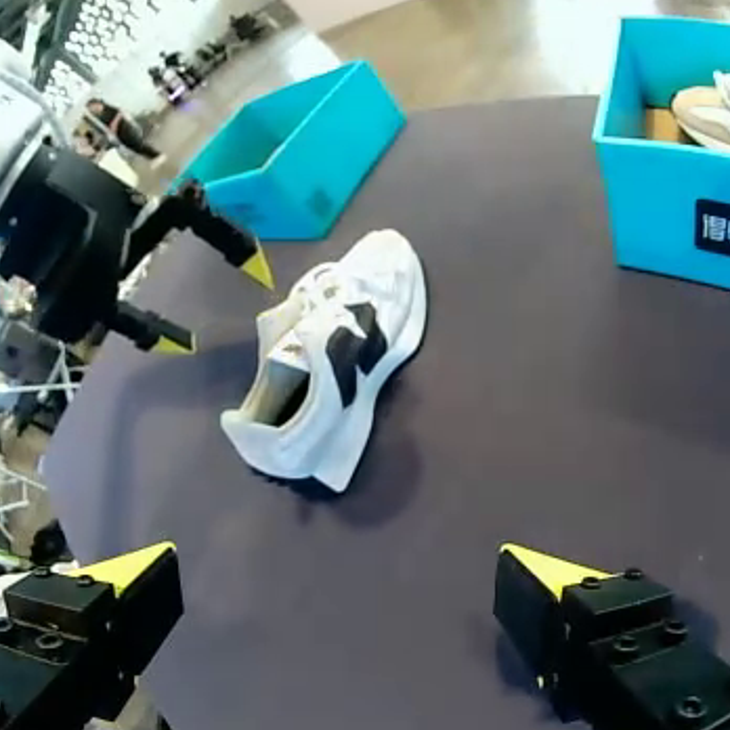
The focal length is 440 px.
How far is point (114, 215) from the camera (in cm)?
21.1
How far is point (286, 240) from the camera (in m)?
0.67
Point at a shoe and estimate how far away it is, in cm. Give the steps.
Pixel: (349, 326)
Edges: (261, 317), (384, 380)
Size in the image = sqrt((384 - 261)**2 + (380 - 317)**2) = 138 px
Real size ~ 12.9 cm
Depth = focal length * real size / size in the image = 440 * 12.9 / 138 = 41.1 cm
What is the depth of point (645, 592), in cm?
6.5
